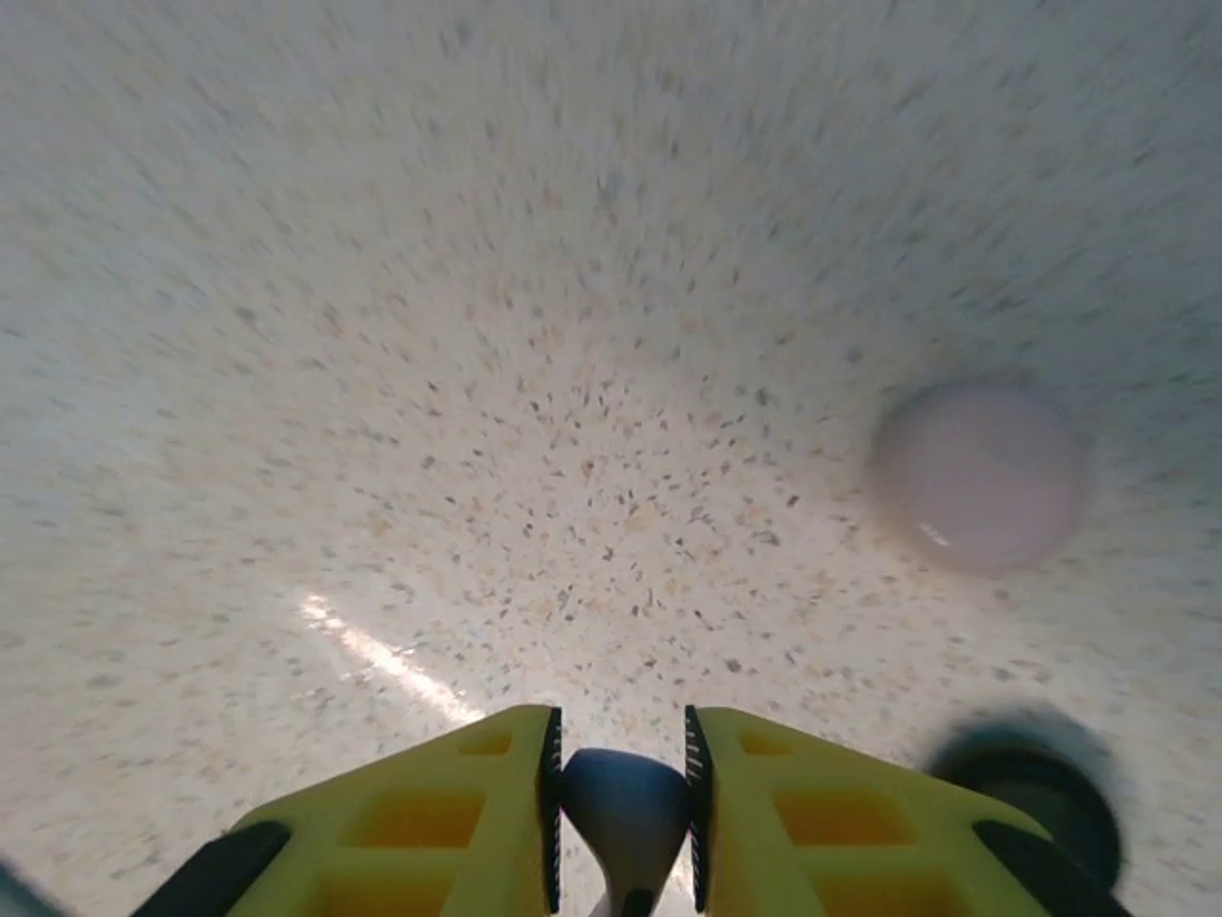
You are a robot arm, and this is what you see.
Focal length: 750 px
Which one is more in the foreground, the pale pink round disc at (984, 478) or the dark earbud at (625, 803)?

the dark earbud

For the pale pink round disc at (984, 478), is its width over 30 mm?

yes

